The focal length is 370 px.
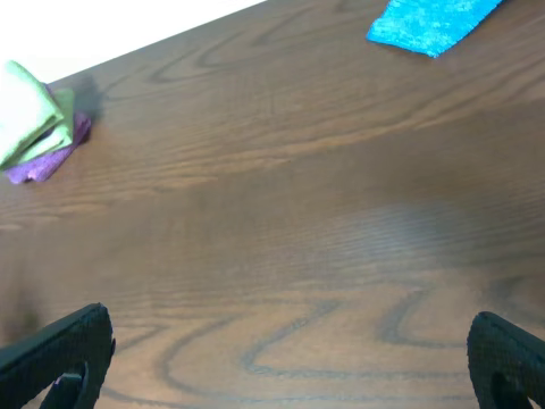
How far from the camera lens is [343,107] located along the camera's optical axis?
1.500 ft

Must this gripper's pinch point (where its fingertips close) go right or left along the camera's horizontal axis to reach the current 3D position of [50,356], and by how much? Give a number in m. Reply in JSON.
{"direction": "left", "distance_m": 0.048}

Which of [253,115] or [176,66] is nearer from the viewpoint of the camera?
[253,115]

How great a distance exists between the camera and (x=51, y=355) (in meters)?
0.075

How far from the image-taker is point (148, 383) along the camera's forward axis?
1.268ft

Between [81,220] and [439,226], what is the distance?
47.6 centimetres

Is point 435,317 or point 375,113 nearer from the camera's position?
point 435,317

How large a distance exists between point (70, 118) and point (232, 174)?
0.327 meters

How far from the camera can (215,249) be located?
0.431m

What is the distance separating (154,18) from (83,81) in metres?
0.183

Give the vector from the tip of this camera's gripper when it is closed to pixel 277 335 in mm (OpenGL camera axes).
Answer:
(2, -93, -264)

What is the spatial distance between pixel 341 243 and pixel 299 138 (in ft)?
0.504

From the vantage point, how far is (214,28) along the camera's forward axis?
2.110 feet

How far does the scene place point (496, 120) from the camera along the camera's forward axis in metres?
0.374

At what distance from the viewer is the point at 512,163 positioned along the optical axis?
34.9 centimetres

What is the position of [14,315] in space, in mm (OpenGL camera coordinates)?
(-343, -147, -501)

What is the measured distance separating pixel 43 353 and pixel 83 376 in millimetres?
17

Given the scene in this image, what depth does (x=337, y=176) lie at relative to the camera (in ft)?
1.360

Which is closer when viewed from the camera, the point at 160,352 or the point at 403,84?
the point at 160,352

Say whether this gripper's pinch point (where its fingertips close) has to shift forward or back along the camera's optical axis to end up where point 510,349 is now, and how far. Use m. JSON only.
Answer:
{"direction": "back", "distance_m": 0.019}

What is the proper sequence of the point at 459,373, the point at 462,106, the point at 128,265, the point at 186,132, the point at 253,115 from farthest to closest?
the point at 186,132, the point at 253,115, the point at 128,265, the point at 462,106, the point at 459,373

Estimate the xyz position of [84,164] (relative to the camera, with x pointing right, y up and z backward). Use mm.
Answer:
(-299, 64, -596)

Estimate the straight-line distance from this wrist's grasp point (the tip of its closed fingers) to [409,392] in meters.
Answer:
0.259

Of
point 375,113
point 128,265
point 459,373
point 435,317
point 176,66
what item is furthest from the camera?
point 176,66

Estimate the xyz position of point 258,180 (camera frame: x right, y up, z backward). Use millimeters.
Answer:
(-17, 30, -454)

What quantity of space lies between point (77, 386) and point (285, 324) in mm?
292

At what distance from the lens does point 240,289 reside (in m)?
0.396
